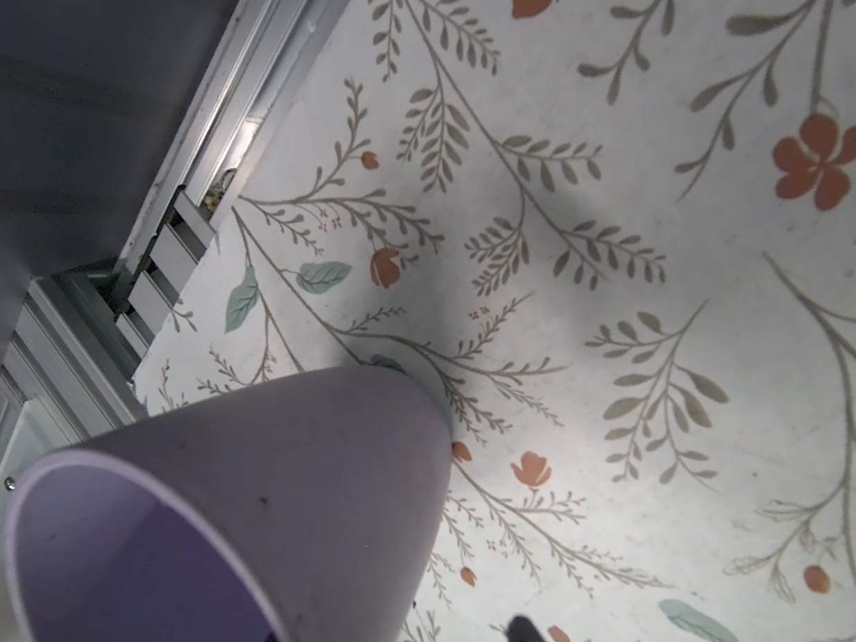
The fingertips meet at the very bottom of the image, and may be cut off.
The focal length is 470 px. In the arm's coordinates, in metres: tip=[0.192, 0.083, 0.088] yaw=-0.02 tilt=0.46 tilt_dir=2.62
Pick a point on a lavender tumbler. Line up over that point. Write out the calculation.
Lavender tumbler: pixel (142, 596)
Going straight down, the gripper lands at: (400, 641)
Gap right in the picture ≈ -0.070 m
Gap up in the picture ≈ -0.008 m, after correcting for the viewing angle (in raw pixels, the point is above the landing spot)
Picture right, in the arm's axes = (cos(yaw), sin(yaw)) = (cos(-0.02), sin(-0.02)) = (1.000, -0.020)
Picture up, in the arm's axes = (-sin(yaw), cos(yaw)) = (0.020, 1.000)
Move = gap right * picture right + gap up * picture up = -0.070 * (1.000, -0.020) + (-0.008) * (0.020, 1.000) = (-0.070, -0.007) m
New position = tip + move = (0.192, 0.083) + (-0.070, -0.007) = (0.122, 0.076) m
Length of the move = sqrt((-0.070)^2 + (-0.007)^2) = 0.070 m
Already lined up (within 0.02 m)? 0.070 >= 0.02, so no
